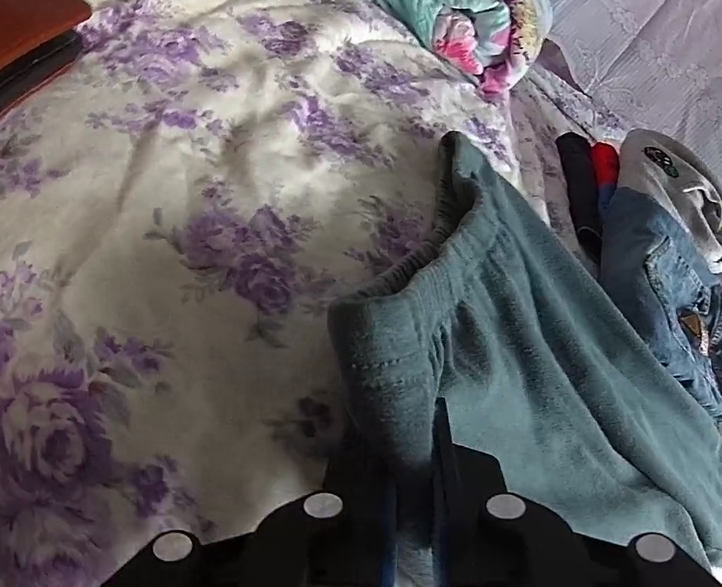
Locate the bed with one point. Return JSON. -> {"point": [118, 221]}
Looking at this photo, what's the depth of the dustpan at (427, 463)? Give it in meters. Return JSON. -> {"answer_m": null}
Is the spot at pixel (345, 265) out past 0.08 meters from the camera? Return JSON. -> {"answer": true}
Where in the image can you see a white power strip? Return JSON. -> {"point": null}
